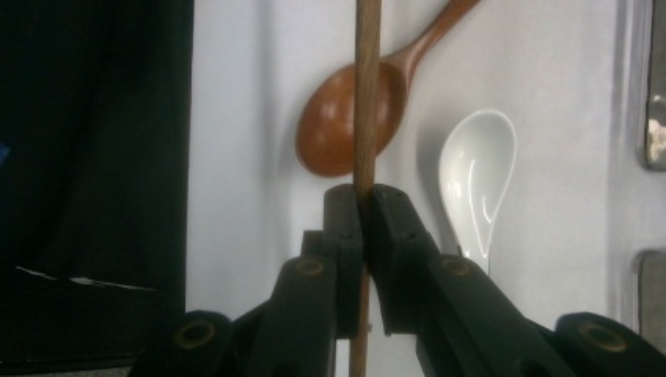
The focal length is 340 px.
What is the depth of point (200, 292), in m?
0.16
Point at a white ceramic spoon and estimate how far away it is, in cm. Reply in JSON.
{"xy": [478, 157], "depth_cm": 16.9}
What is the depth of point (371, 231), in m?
0.09
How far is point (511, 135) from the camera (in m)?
0.17
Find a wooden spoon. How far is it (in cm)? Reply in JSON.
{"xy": [324, 135], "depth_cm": 14.5}
